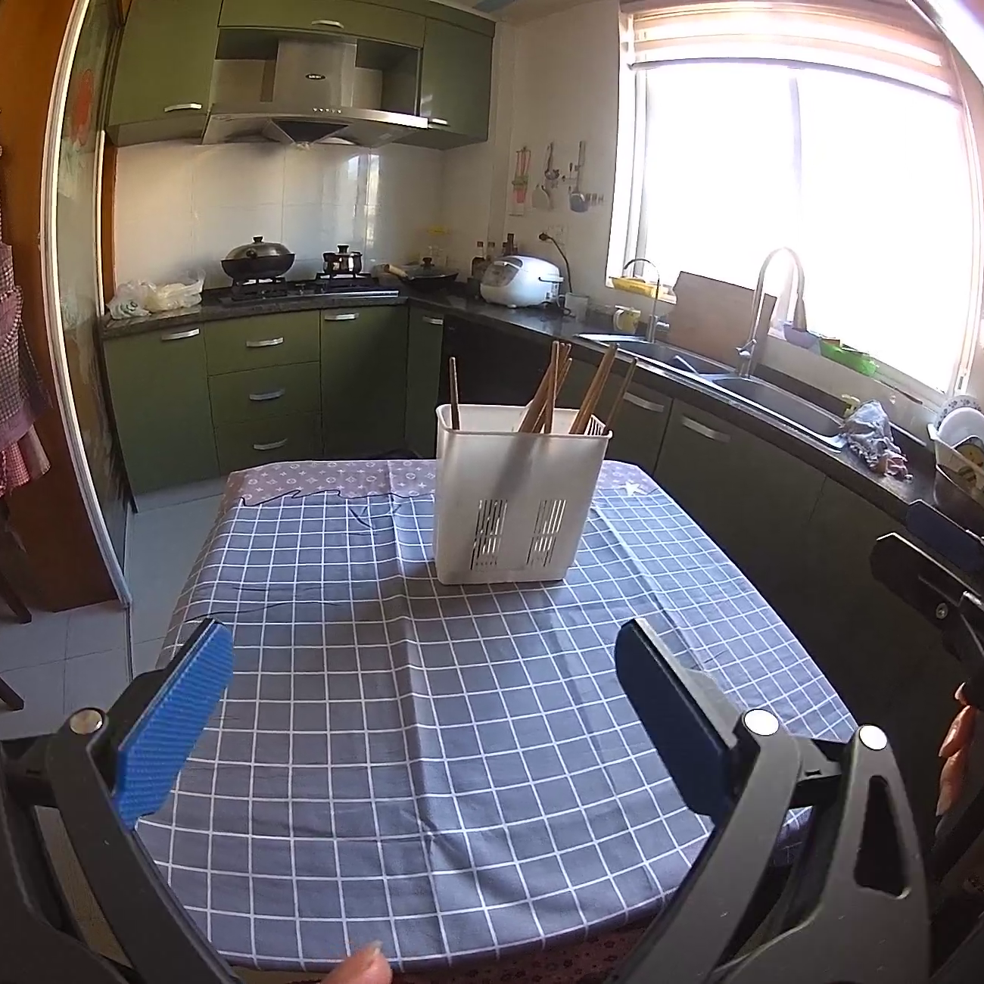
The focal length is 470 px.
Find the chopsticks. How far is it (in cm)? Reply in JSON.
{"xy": [547, 390], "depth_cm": 33.8}
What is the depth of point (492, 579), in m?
0.44
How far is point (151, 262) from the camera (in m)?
1.68
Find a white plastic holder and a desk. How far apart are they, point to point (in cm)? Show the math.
White plastic holder: pixel (520, 502), depth ≈ 39.0 cm
Desk: pixel (397, 727), depth ≈ 29.9 cm
Offset across the image ≈ 18.6 cm
Depth offset = 39.0 - 29.9 = 9.1 cm
Total distance = √(offset across the image² + depth offset²) = √(18.6² + 9.1²) = 20.7 cm
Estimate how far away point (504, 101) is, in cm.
164.8
